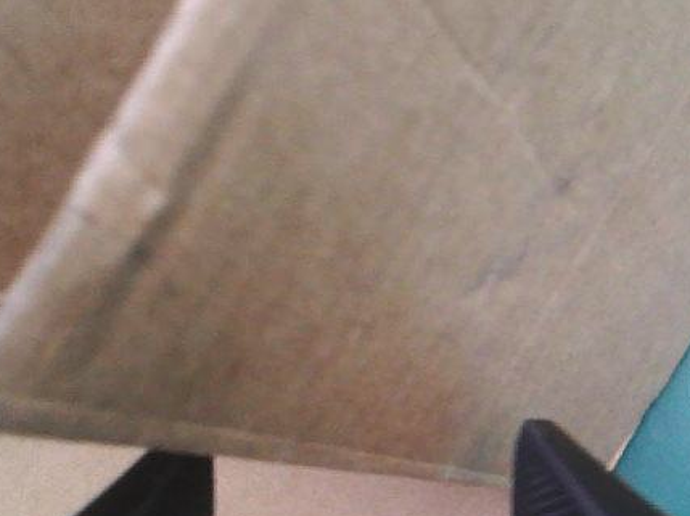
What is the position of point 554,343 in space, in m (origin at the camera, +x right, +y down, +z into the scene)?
(0.036, 0.015, 0.138)

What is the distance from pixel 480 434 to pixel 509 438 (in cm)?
1.3

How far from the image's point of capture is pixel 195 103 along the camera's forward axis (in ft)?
0.21

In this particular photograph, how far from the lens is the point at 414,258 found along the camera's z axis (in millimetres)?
95

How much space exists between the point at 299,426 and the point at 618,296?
0.08 meters

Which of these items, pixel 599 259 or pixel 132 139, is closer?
pixel 132 139

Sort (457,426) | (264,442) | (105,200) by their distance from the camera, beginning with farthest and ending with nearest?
(457,426)
(264,442)
(105,200)

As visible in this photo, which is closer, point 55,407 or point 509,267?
point 55,407

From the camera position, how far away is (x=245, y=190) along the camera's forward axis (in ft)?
0.23

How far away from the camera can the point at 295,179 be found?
75 millimetres

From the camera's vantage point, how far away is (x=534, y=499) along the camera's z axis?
10.8 centimetres

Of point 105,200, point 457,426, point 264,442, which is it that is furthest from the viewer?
point 457,426

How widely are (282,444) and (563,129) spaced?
0.05 metres

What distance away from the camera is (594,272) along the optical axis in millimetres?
136

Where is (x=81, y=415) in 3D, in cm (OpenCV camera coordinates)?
(-2.3, 1.4, 7.0)

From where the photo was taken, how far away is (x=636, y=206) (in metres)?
0.13

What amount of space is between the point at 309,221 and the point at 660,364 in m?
0.14

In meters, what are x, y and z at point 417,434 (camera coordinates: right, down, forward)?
(0.011, 0.027, 0.119)

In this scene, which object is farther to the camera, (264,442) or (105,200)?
(264,442)

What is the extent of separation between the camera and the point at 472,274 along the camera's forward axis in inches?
4.19

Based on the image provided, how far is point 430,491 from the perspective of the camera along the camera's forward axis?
0.741 feet

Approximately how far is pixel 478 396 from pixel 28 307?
0.08m

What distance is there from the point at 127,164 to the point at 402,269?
0.04m
